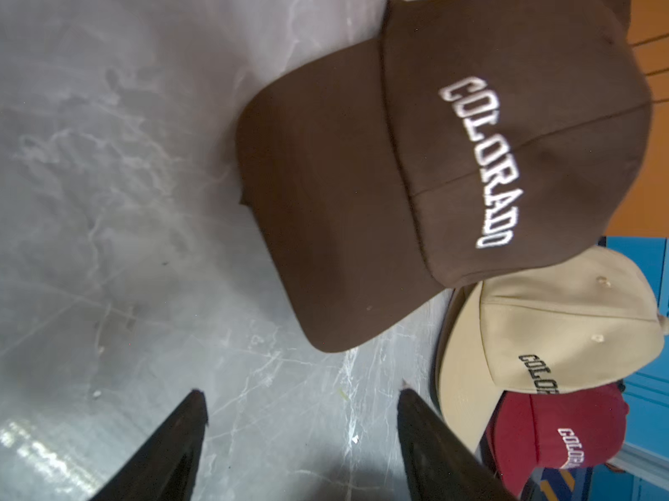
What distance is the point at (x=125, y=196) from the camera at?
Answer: ~0.103 metres
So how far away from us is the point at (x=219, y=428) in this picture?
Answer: ~0.140 metres
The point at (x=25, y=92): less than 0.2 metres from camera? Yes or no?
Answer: yes
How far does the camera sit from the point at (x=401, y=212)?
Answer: ~0.141 metres
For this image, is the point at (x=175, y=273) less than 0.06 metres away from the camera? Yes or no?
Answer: no
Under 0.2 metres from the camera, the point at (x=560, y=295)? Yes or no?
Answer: no
